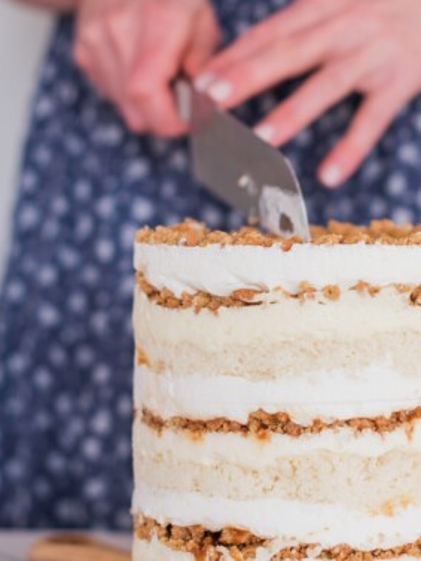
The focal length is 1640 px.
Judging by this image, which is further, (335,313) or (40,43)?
(40,43)

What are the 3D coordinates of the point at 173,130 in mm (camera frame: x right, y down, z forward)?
(-27, -107, 1164)

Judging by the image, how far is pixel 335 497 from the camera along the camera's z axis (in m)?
0.77

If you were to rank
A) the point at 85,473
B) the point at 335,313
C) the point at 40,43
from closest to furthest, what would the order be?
the point at 335,313 < the point at 85,473 < the point at 40,43

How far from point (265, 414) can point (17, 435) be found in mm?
644

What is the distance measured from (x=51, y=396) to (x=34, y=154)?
203 millimetres

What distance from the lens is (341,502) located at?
0.77m

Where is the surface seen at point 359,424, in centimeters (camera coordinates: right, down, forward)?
(7, 7, 77)

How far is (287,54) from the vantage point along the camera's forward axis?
43.7 inches

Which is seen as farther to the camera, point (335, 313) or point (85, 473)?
point (85, 473)

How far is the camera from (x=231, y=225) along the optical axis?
1.31m

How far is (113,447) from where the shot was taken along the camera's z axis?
135 cm

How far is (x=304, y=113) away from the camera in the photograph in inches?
44.3

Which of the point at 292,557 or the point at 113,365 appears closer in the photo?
the point at 292,557

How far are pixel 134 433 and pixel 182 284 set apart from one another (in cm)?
10

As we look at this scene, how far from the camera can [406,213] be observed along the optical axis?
4.27 ft

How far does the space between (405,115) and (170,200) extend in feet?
0.66

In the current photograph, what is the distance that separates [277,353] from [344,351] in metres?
0.03

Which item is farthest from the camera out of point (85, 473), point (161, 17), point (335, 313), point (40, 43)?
point (40, 43)

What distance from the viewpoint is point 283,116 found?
1119 millimetres

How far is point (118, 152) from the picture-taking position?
1342 mm

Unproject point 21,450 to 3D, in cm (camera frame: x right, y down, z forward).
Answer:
(-16, 14, 138)

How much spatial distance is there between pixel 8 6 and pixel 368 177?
2.88 ft
